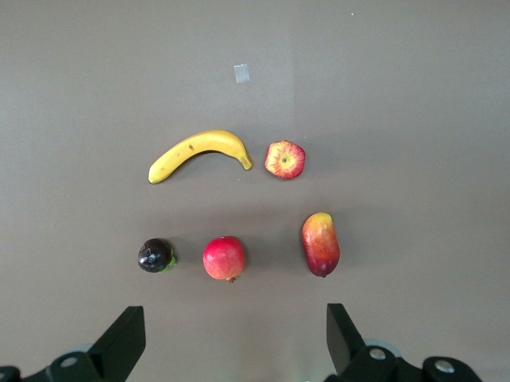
Question: Suppose the apple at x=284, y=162 is dragged straight away from the small dark fruit at x=156, y=256. Which way does it move in the camera's view, right or left?
Answer: right

Question: Would the horizontal pixel coordinate of the centre be larger than that of the small dark fruit at x=156, y=256?
Answer: yes

Question: Sweeping your gaze down the frame from its upper edge, which would you notice first, the apple or the small dark fruit at x=156, y=256?
Answer: the apple

